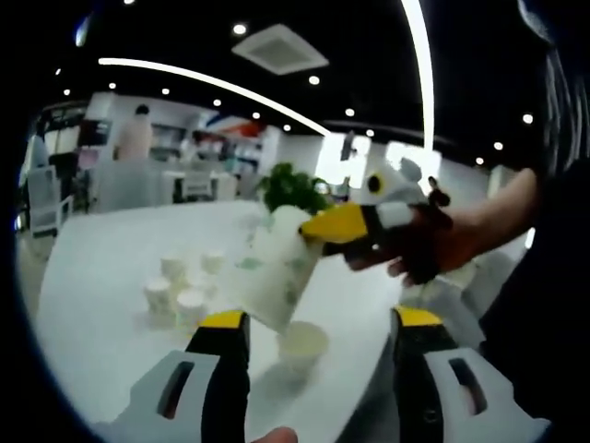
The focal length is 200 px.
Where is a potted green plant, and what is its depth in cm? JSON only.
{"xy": [286, 186], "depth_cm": 79.7}
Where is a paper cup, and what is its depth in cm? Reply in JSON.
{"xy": [191, 309], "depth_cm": 22.9}
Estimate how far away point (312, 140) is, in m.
6.005
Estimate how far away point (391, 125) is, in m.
4.164
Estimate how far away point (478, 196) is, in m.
4.003
